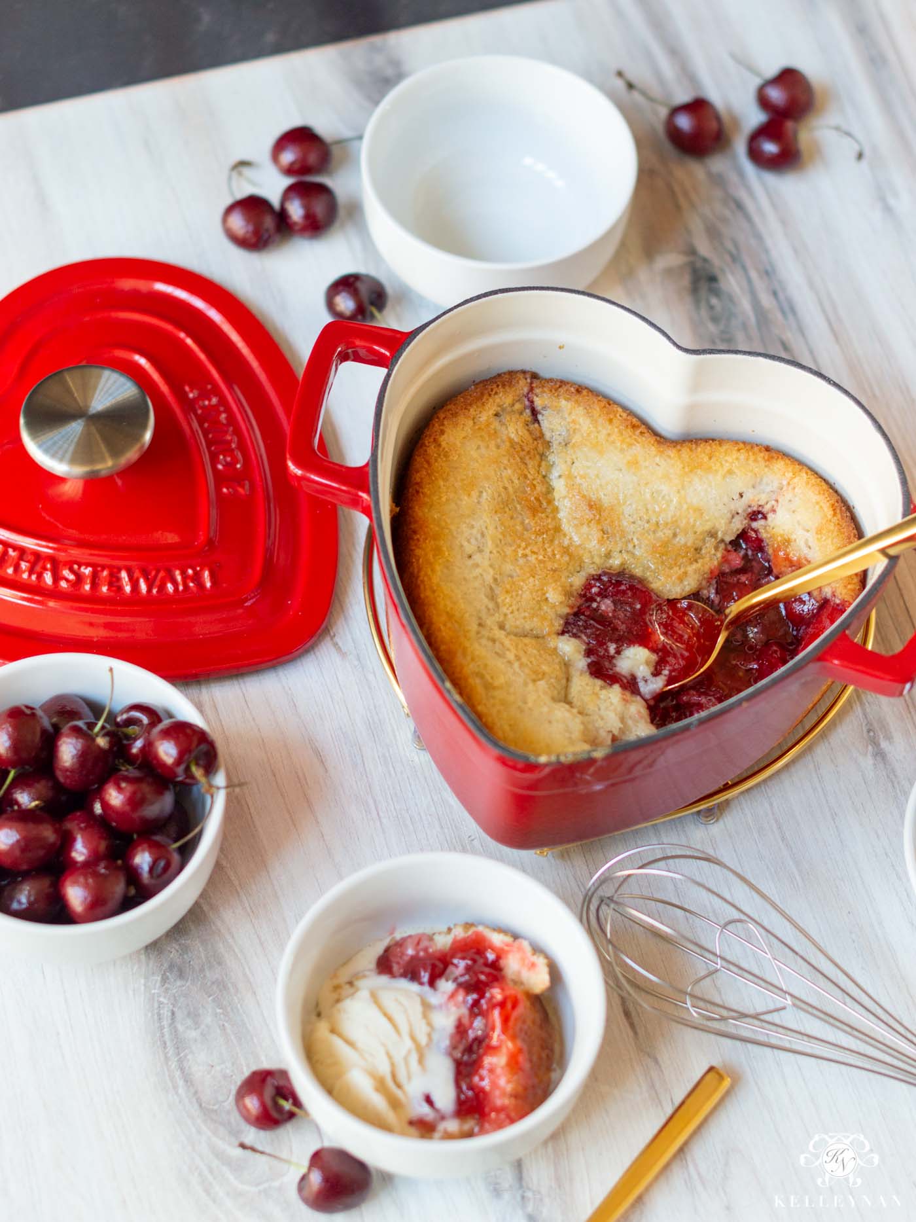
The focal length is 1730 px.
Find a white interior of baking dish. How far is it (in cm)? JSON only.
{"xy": [640, 387], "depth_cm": 65.8}
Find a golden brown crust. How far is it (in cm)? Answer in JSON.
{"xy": [569, 528], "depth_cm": 65.5}
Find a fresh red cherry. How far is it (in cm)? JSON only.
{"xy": [687, 121], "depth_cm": 77.8}
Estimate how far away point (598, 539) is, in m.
0.653
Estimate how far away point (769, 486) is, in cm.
65.8
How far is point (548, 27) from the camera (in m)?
0.811
